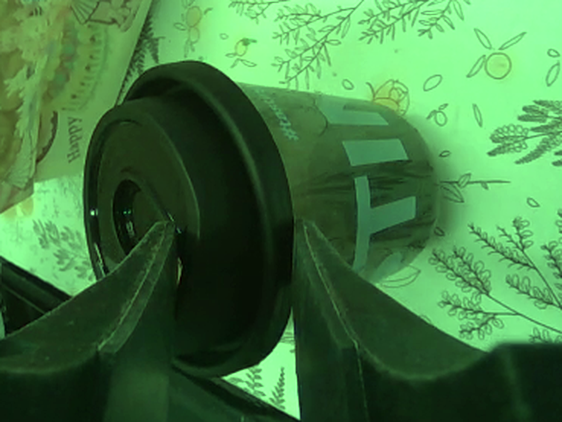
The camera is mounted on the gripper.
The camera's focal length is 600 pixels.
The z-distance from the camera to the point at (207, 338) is 6 inches.
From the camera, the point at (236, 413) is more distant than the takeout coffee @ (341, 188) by 6 inches.
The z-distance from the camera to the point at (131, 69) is 14 inches.
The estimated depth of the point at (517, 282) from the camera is 8 inches.
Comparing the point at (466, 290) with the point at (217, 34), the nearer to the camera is the point at (466, 290).
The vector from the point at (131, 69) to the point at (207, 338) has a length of 10 inches.
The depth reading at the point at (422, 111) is 9 inches.
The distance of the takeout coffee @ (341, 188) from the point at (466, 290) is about 3 inches.
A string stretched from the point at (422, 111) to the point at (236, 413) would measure 8 inches.
